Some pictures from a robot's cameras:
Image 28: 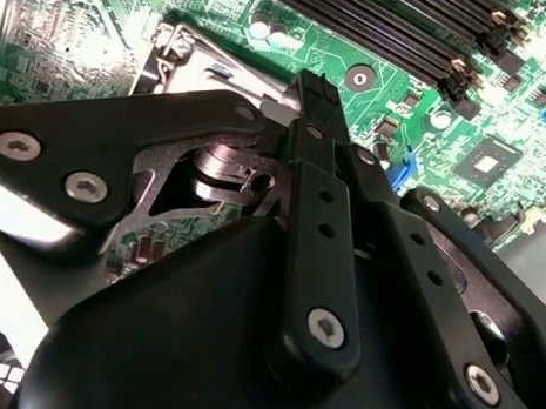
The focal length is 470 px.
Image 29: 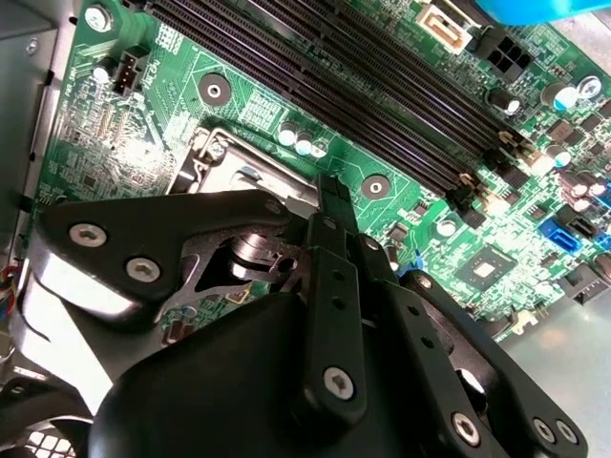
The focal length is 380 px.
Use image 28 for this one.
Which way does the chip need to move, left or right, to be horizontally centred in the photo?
left
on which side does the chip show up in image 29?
right
